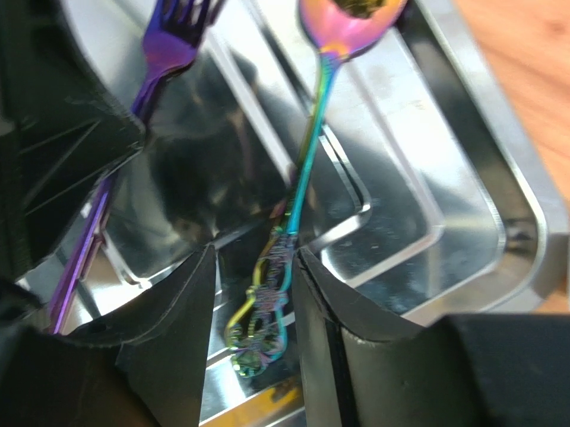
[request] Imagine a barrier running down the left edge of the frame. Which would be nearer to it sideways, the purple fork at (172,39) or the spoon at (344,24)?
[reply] the purple fork
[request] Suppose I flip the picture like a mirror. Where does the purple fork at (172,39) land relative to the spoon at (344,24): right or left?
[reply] right
